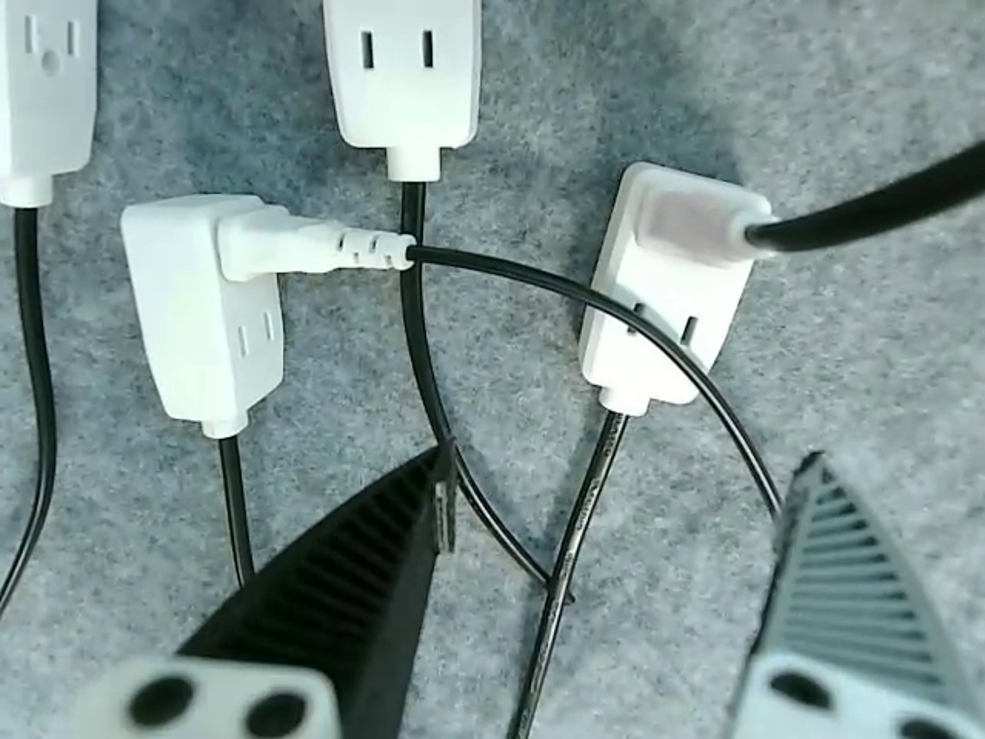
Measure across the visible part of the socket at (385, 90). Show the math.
Real size ≈ 3.7 cm
Edges: (333, 90), (479, 90)
Size in the image = 479 - 333 = 146 px
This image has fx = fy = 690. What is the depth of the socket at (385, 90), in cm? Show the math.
Depth = focal length × real size / size in the image = 690 × 3.7 / 146 = 17.5 cm
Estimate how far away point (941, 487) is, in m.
0.20
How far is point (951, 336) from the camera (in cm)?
19.2
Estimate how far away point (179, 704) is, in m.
0.07
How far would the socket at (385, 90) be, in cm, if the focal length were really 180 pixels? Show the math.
Depth = focal length × real size / size in the image = 180 × 3.7 / 146 = 4.6 cm
